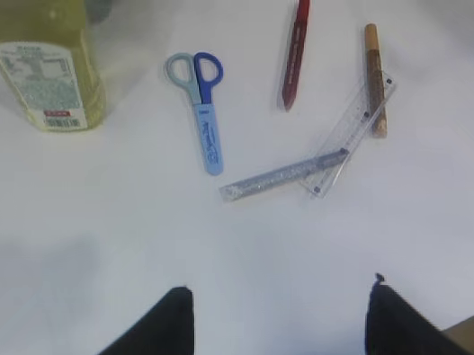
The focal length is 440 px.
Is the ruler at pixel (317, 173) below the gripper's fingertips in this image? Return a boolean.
False.
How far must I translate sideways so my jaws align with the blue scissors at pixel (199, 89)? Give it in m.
About 0.075 meters to the left.
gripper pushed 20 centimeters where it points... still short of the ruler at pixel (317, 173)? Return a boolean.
true
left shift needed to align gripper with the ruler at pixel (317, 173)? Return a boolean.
false
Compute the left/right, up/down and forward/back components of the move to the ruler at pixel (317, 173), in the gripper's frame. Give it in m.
Move the gripper 0.039 meters to the right, 0.056 meters down and 0.307 meters forward.
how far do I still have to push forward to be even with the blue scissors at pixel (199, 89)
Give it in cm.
32.9 centimeters or so.
